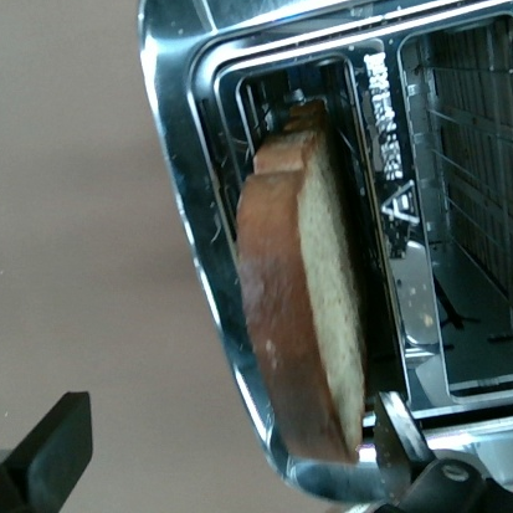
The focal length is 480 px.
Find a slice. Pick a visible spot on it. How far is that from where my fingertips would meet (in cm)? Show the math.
Where the fingertips would meet: at (234, 402), depth: about 16.4 cm
Slice: at (306, 290), depth: about 12.6 cm
Forward = object depth - fingertip depth = 12.6 - 16.4 = -3.8 cm
Right of the fingertips: about 2.1 cm
Down from the fingertips: about -4.4 cm
Total distance = sqrt(forward^2 + right^2 + down^2) = sqrt((-3.8)^2 + 2.1^2 + (-4.4)^2) = 6.2 cm
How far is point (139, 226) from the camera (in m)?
0.367
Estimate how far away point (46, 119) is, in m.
0.345
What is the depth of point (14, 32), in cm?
32.7
